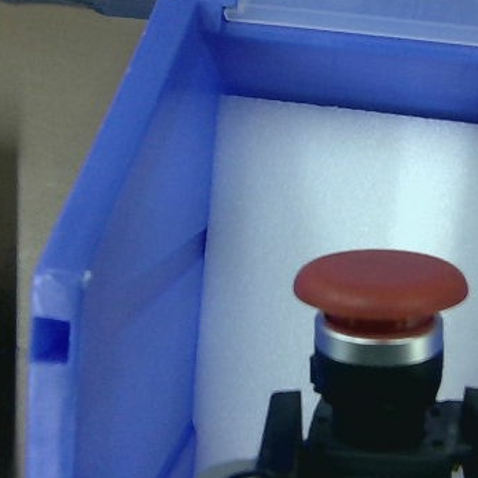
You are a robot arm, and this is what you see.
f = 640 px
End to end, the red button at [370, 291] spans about 3.8 centimetres.
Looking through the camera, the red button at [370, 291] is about 13.7 centimetres away.
